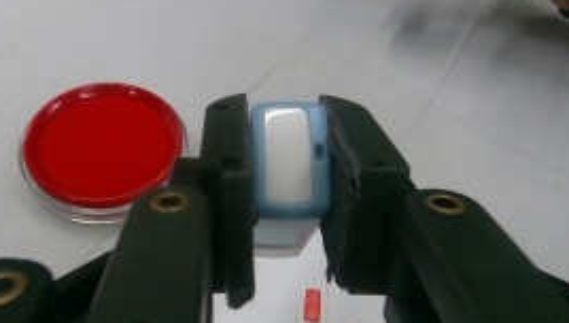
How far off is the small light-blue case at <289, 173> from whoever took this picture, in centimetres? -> 10 cm
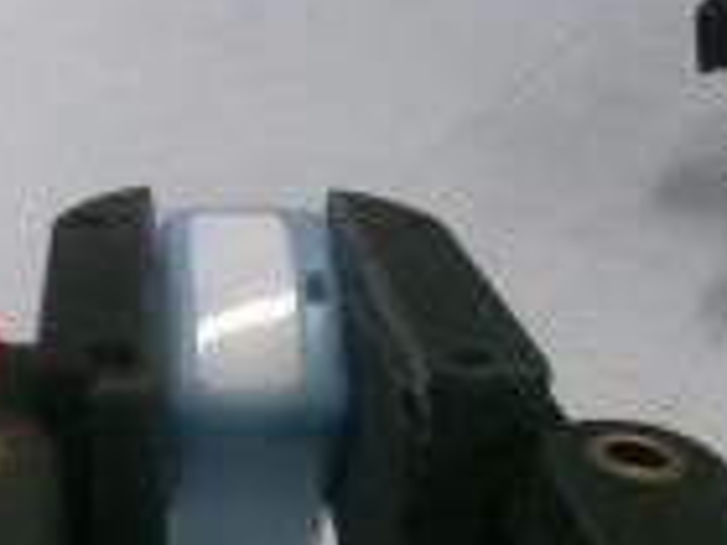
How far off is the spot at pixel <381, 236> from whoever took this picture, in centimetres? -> 11 cm
